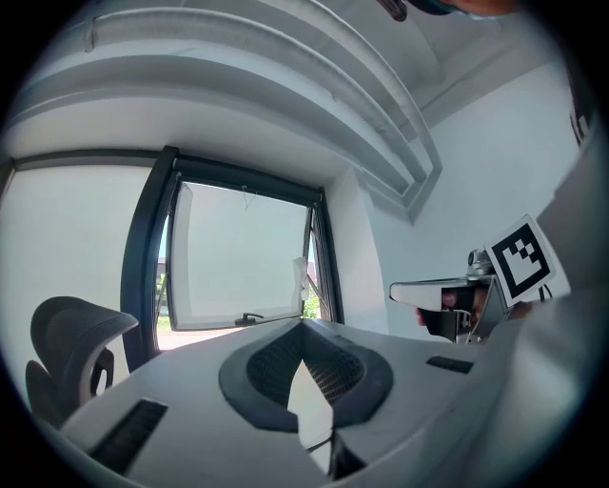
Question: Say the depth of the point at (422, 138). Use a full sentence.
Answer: The depth of the point at (422, 138) is 77.7 cm.

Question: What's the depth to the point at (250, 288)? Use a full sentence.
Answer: The picture puts the point at (250, 288) at a depth of 79.2 cm.

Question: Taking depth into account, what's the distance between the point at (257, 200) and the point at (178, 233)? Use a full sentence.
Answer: Going straight from the point at (257, 200) to the point at (178, 233) covers 45.8 cm.

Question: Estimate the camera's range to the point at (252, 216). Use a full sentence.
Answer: Along the camera's viewing axis, the point at (252, 216) is 79.3 cm out.

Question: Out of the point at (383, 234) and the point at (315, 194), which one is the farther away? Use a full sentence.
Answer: Of the point at (383, 234) and the point at (315, 194), the one with the larger depth is the point at (315, 194).

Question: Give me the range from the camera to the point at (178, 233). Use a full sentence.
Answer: The camera is separated from the point at (178, 233) by 57.4 cm.

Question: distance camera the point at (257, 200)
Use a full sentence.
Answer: In camera coordinates, the point at (257, 200) has a depth of 80.3 cm.

